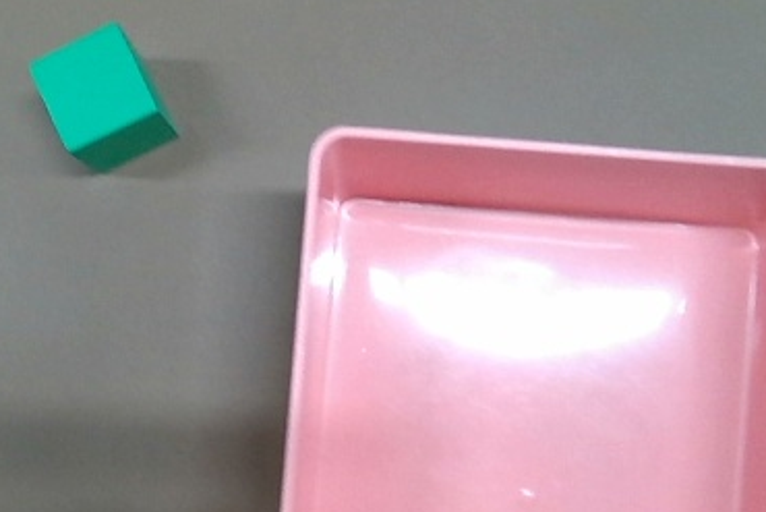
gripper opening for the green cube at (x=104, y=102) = 5 centimetres.
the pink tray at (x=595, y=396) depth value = 42 centimetres.
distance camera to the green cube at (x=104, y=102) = 38 centimetres.
